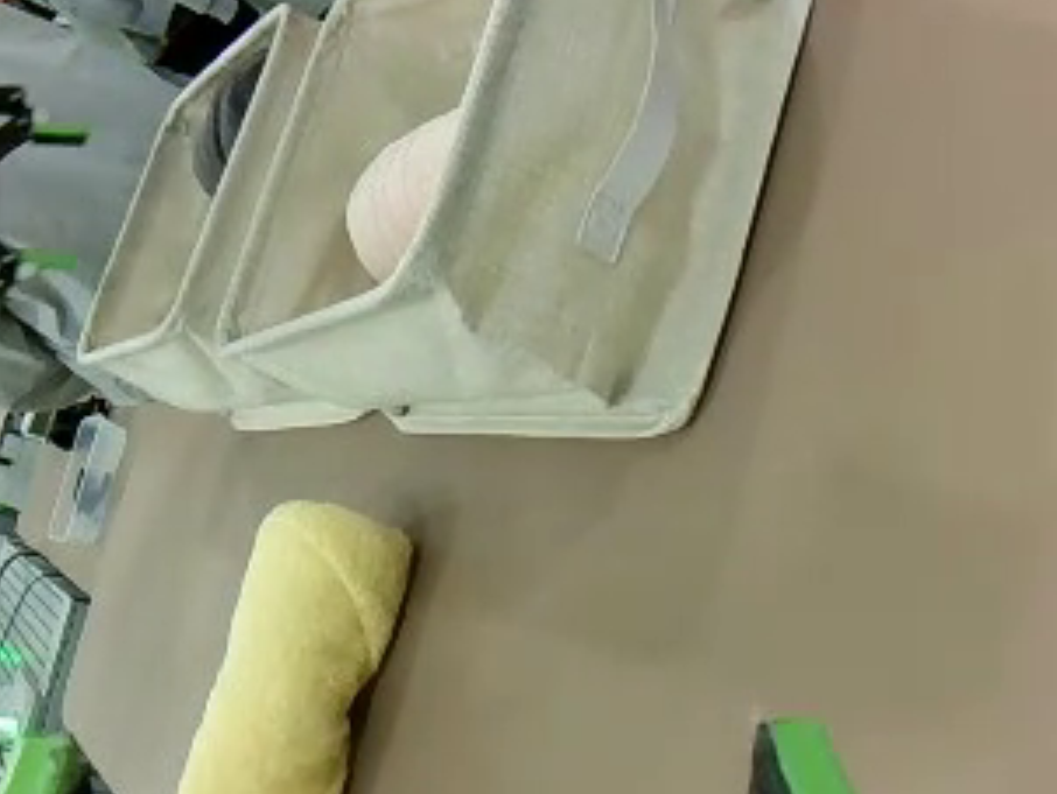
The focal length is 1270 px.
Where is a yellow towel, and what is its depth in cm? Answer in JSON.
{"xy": [327, 571], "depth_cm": 60.7}
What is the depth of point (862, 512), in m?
0.39
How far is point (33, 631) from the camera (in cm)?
233.2
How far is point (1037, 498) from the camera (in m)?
0.33
